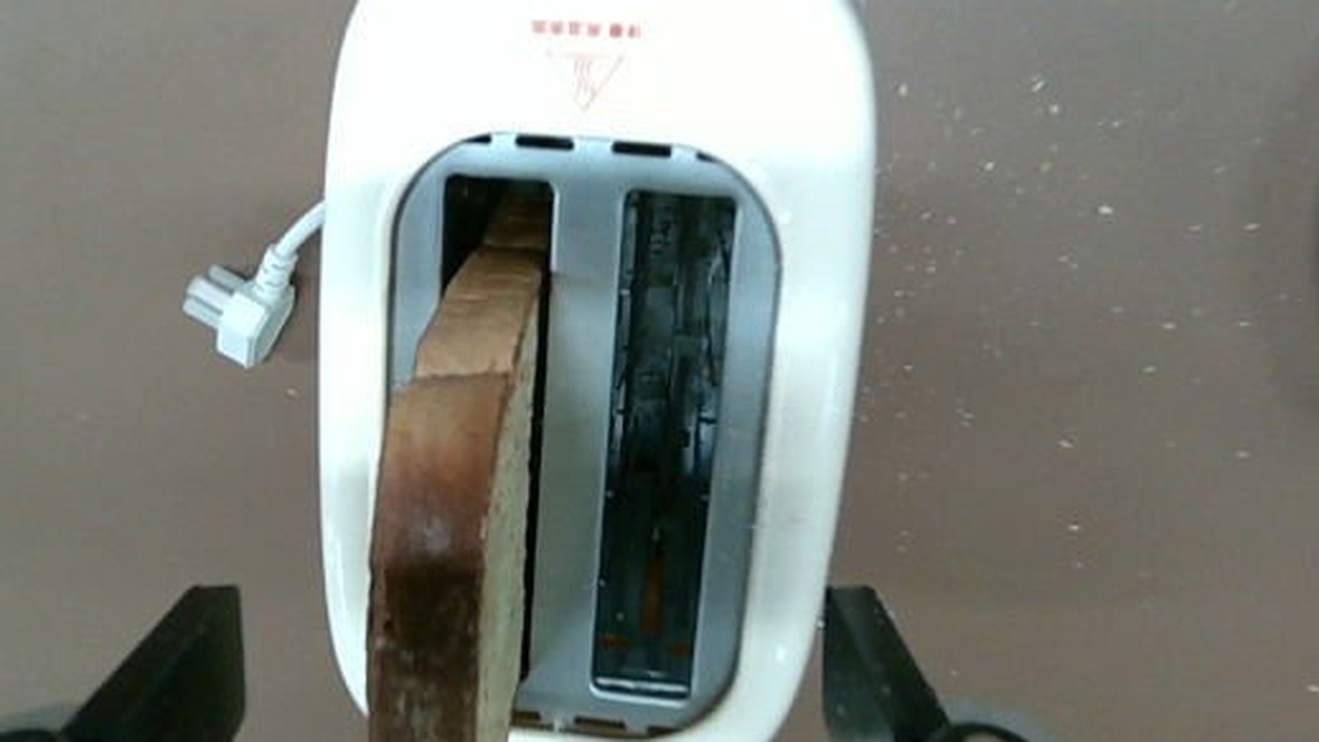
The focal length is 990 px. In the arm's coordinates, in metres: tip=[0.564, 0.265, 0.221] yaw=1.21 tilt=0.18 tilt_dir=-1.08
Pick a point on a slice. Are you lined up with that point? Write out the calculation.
Slice: pixel (456, 555)
Spot straight below the gripper: (590, 428)
Error right in the picture: about -0.012 m
Error up in the picture: about 0.010 m (as if seen from straight overhead; perspective puts the point's pixel below the landing spot)
Picture right, in the arm's axes = (cos(yaw), sin(yaw)) = (cos(1.21), sin(1.21)) = (0.353, 0.936)
Picture up, in the arm's axes = (-sin(yaw), cos(yaw)) = (-0.936, 0.353)
Move = error right * picture right + error up * picture up = -0.012 * (0.353, 0.936) + 0.010 * (-0.936, 0.353) = (-0.014, -0.008) m
New position = tip + move = (0.564, 0.265) + (-0.014, -0.008) = (0.550, 0.257) m
Distance to move = sqrt((-0.014)^2 + (-0.008)^2) = 0.016 m
Lined up (within 0.02 m)? 0.016 < 0.02, so yes
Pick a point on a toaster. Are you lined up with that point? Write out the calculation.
Toaster: pixel (601, 161)
Spot straight below the gripper: (590, 428)
Error right in the picture: about 0.003 m
Error up in the picture: about 0.064 m
Picture right, in the arm's axes = (cos(yaw), sin(yaw)) = (cos(1.21), sin(1.21)) = (0.353, 0.936)
Picture up, in the arm's axes = (-sin(yaw), cos(yaw)) = (-0.936, 0.353)
Move = error right * picture right + error up * picture up = 0.003 * (0.353, 0.936) + 0.064 * (-0.936, 0.353) = (-0.059, 0.025) m
New position = tip + move = (0.564, 0.265) + (-0.059, 0.025) = (0.505, 0.290) m
Distance to move = sqrt((-0.059)^2 + 0.025^2) = 0.064 m
Lined up (within 0.02 m)? 0.064 >= 0.02, so no
